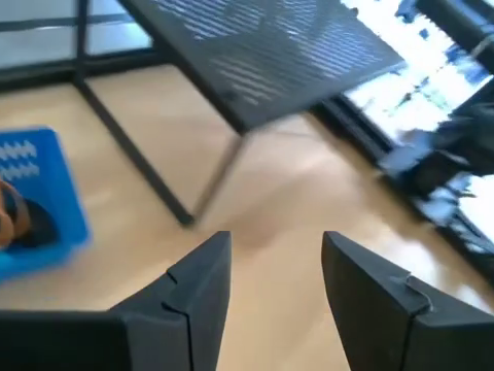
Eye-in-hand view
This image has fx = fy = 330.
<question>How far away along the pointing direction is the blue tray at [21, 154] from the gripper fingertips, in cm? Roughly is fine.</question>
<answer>~17 centimetres.</answer>
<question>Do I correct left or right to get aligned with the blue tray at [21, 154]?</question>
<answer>Left.</answer>
